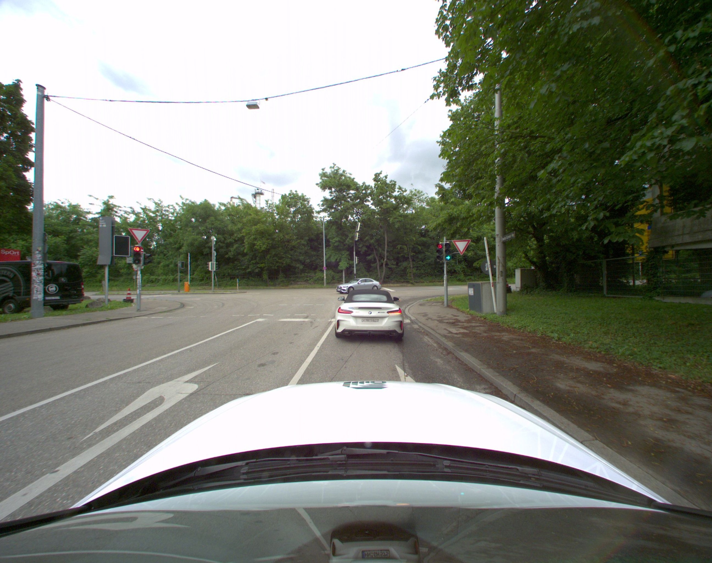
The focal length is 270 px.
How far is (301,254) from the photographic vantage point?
1785 inches

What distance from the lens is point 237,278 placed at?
40.0 m

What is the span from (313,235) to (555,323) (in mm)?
37413

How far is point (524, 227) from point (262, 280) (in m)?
34.2

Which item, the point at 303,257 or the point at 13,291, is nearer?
the point at 13,291

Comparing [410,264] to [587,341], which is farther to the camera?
[410,264]

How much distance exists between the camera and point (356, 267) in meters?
39.7

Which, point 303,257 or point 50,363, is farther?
point 303,257

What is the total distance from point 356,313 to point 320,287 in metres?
31.5

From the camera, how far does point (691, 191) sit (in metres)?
14.4

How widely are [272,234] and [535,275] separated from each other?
3198 centimetres

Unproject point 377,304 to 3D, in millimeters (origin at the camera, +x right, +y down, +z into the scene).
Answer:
(438, 623, 6925)

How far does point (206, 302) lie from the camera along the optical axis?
62.5 ft

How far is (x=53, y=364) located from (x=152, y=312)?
9653 millimetres

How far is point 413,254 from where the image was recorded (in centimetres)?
3824

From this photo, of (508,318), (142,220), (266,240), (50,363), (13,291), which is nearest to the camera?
(50,363)

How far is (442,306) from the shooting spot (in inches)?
532

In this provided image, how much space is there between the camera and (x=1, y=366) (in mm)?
4906

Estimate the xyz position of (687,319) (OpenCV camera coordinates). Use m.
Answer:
(7.82, 0.92, 6.39)

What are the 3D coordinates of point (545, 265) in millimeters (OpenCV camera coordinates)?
(11601, -856, 16722)

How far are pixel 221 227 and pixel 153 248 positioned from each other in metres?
17.8

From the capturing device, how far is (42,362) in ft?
16.7

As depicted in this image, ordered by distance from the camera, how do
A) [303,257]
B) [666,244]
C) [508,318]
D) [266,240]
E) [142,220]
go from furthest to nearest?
[142,220], [303,257], [266,240], [666,244], [508,318]
